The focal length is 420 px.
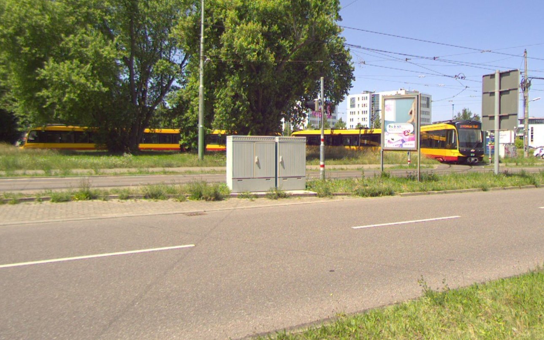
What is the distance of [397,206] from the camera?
402 inches

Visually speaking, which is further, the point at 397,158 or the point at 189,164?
the point at 397,158

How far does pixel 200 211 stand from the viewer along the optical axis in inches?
382

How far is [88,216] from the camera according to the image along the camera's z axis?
353 inches

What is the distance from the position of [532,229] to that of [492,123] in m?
11.4

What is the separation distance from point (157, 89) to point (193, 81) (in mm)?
19535

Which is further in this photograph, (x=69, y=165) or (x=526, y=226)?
(x=69, y=165)

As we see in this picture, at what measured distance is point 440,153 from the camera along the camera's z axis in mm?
33856

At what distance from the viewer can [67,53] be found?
32.5 meters

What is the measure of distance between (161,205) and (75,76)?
23.4 metres

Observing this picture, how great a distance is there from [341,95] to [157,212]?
38.5 m

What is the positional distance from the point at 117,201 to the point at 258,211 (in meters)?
3.74

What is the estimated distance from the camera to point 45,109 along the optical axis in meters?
36.7

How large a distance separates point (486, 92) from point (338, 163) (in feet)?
33.1

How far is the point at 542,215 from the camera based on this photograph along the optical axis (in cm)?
865

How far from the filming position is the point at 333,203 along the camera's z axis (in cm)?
1051

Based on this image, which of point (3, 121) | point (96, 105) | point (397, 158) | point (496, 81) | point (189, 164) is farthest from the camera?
point (3, 121)

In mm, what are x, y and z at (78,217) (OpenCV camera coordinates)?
(-3926, 916, 8888)

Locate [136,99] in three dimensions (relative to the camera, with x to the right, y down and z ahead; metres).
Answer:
(-13.83, -7.01, 43.47)

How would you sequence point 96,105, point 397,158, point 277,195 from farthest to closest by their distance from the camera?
point 96,105, point 397,158, point 277,195

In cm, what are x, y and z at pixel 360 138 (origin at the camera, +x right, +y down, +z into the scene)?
(1152, -397, 5300)

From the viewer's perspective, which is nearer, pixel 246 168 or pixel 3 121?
pixel 246 168

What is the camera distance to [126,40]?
41.4m
